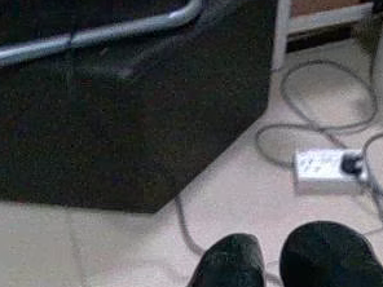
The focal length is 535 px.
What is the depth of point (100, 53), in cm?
74.4
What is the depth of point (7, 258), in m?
0.90
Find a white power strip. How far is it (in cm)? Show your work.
Position in the image: (329, 166)
Edge pixels: (294, 171), (366, 171)
Size in the image = 366 − 294 = 72 px
Physical size ≈ 13.8 cm
Depth = focal length × physical size / size in the image = 535 × 13.8 / 72 = 102.5 cm
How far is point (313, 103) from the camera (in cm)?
119.8
